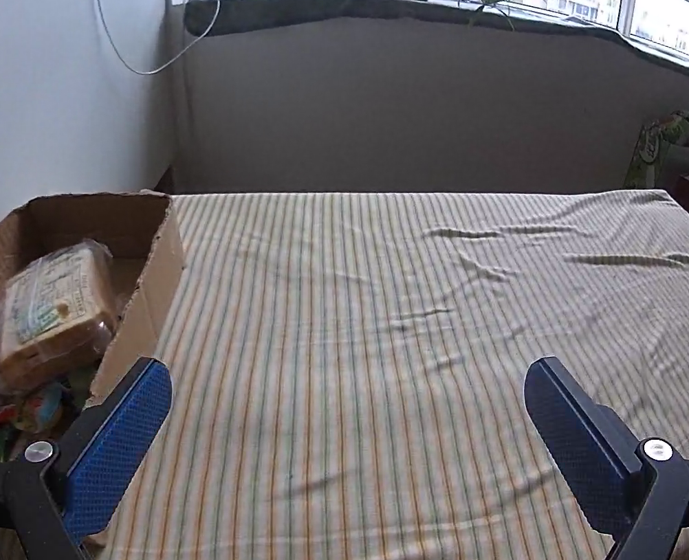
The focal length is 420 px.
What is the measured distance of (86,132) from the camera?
0.45m

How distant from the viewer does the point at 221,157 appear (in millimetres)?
837

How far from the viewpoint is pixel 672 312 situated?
0.31 metres

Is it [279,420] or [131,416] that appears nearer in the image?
[131,416]

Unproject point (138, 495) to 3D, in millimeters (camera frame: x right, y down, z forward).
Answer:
(-112, 121, 192)

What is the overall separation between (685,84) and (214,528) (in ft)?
4.12

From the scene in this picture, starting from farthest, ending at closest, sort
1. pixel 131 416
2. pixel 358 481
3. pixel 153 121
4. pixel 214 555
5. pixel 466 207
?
pixel 153 121 → pixel 466 207 → pixel 358 481 → pixel 214 555 → pixel 131 416

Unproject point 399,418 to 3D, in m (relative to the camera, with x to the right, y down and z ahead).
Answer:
(0.032, 0.083, 0.244)

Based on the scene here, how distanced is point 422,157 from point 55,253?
2.426 feet

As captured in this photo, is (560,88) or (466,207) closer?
(466,207)

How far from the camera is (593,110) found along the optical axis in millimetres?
796

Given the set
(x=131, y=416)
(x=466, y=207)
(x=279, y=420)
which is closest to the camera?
(x=131, y=416)

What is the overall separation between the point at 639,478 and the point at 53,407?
26.4 cm

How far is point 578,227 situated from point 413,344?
26.4 centimetres

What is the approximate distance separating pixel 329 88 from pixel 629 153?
77.4 centimetres

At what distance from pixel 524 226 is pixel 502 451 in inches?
10.31

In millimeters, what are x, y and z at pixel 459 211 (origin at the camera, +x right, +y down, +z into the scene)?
(122, -71, 432)

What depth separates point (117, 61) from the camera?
491 millimetres

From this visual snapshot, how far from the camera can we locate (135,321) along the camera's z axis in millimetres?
229

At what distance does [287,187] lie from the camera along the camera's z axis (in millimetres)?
882

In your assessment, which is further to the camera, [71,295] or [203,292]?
[203,292]

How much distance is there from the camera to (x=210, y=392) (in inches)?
9.86

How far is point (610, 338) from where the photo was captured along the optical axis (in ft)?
0.96
